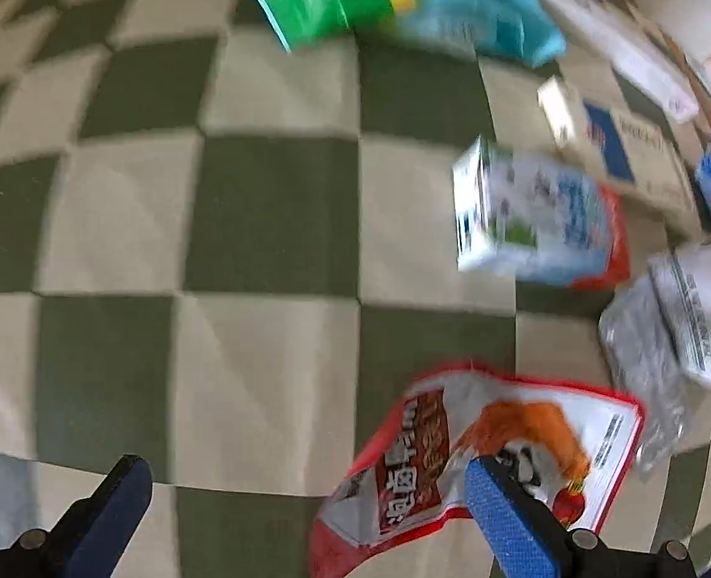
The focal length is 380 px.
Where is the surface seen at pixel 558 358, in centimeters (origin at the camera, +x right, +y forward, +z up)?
(9.5, 15.7, -2.8)

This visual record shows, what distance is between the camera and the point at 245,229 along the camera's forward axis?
0.470 feet

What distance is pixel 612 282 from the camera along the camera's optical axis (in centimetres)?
16.6

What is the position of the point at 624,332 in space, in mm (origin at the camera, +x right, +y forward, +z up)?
(145, 167, -16)

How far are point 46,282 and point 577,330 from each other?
0.24 metres

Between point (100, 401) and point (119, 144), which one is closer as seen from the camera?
point (100, 401)

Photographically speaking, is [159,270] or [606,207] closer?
[159,270]

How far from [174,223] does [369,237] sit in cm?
7.8

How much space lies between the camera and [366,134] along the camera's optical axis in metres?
0.16

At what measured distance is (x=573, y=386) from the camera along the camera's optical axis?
15.2 centimetres

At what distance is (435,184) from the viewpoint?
0.533ft

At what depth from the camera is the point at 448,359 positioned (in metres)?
0.15

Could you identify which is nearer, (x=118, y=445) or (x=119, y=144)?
(x=118, y=445)

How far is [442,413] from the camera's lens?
0.14 meters

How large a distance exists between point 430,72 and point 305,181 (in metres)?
0.10

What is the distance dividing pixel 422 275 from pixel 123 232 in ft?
0.40

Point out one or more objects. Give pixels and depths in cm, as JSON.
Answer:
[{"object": "red-and-white snack bag", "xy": [429, 459], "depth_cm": 13.7}, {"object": "green-and-white checked tablecloth", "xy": [129, 222], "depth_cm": 13.6}]

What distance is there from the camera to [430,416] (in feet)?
0.46
